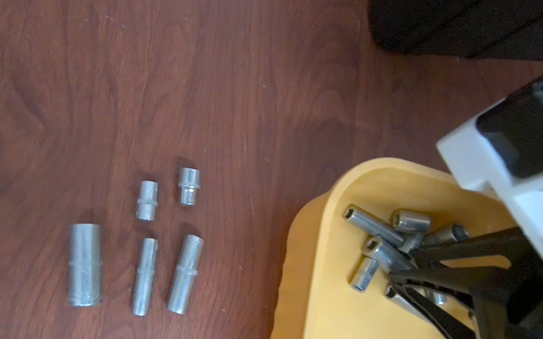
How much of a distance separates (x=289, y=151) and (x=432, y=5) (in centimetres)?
13.8

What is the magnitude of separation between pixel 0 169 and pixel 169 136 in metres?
0.111

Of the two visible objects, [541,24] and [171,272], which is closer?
[171,272]

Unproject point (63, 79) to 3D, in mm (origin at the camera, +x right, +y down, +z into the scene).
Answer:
(-142, -58, 203)

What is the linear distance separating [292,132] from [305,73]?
2.00 inches

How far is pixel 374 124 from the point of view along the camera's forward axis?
304mm

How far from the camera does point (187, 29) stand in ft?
0.823

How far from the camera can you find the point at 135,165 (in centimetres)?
21.0

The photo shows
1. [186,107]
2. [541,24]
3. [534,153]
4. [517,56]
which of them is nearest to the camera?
[534,153]

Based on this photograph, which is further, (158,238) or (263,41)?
(263,41)

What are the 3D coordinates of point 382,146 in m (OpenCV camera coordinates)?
(0.089, -0.016, 0.302)

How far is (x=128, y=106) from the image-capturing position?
21.8cm

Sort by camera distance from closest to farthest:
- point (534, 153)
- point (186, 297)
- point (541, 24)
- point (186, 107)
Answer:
point (534, 153) < point (186, 297) < point (186, 107) < point (541, 24)

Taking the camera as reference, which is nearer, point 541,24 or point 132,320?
point 132,320

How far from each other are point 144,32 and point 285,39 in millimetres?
115

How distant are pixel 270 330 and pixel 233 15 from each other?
228mm

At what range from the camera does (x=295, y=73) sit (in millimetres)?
283

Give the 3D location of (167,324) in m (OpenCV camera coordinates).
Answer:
(-0.068, 0.096, 0.195)

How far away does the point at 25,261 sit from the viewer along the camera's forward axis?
6.62 inches

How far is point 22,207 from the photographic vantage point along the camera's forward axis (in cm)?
17.4

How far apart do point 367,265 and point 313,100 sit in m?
0.130

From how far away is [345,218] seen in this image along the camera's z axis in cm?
26.4

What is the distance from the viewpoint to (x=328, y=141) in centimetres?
28.1
